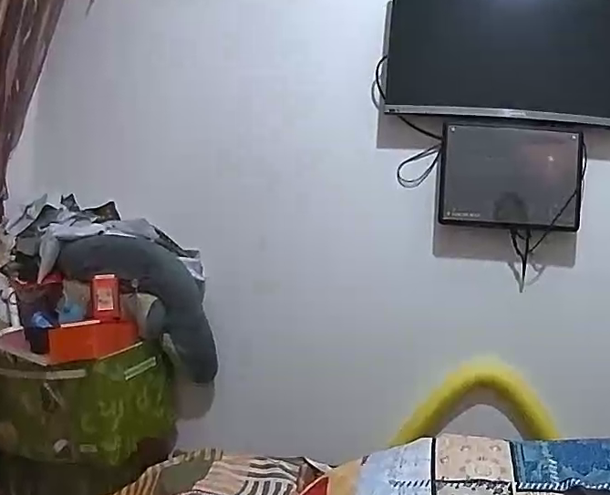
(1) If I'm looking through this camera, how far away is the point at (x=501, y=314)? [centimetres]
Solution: About 154.9 centimetres
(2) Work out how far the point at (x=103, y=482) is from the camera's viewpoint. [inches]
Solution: About 57.2 inches
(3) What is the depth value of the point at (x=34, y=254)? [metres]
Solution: About 1.709 metres
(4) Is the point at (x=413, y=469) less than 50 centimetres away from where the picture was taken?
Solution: No
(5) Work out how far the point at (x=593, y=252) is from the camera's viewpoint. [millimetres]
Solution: About 1467 millimetres
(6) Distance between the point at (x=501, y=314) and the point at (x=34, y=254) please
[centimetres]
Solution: About 150.3 centimetres
